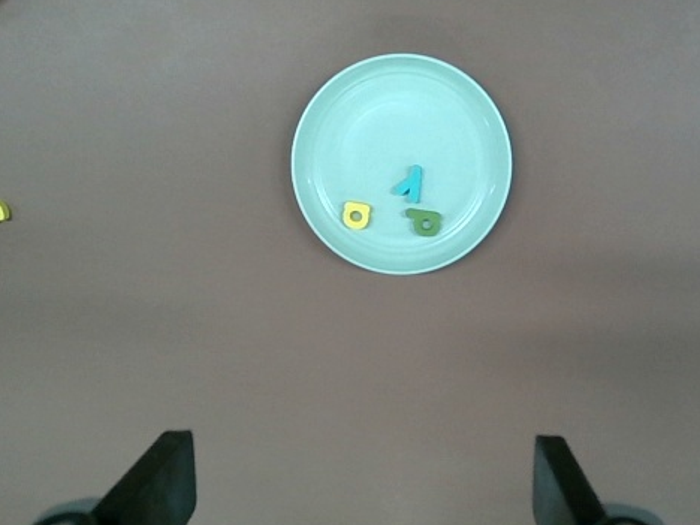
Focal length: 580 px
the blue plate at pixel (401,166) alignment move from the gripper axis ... 0.01 metres to the right; 0.08 metres up
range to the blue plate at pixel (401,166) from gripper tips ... 0.40 metres
